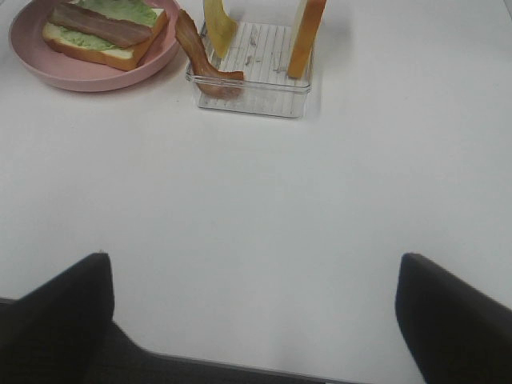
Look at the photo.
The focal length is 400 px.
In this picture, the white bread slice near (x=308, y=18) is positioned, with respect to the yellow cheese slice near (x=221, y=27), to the right.
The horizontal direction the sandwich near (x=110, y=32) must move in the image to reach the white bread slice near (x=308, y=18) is right.
